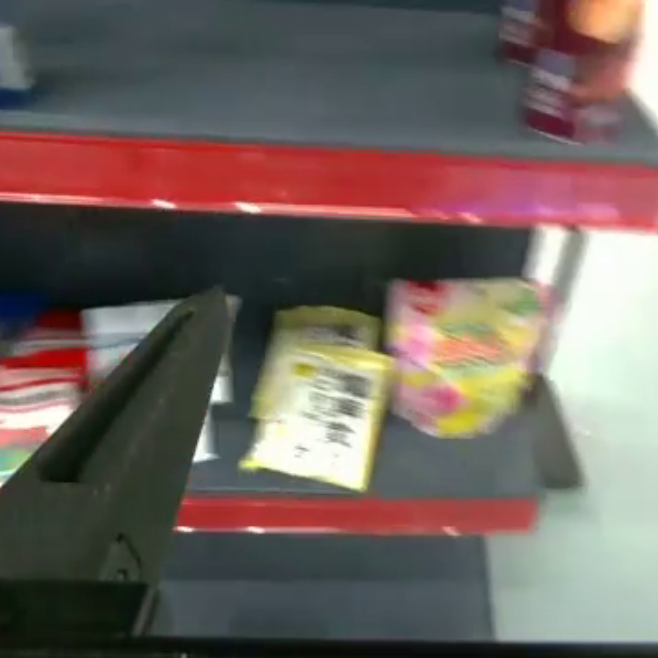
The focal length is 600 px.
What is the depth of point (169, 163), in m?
0.354
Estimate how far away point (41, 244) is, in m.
0.768
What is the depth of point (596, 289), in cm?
174.5
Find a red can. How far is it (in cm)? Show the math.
Location: (587, 30)
Edge pixels: (534, 58), (628, 74)
Apparent size = √((628 - 534)² + (74 - 58)²) = 95 px
Physical size ≈ 5.7 cm
Depth = focal length · physical size / apparent size = 600 · 5.7 / 95 = 36.0 cm
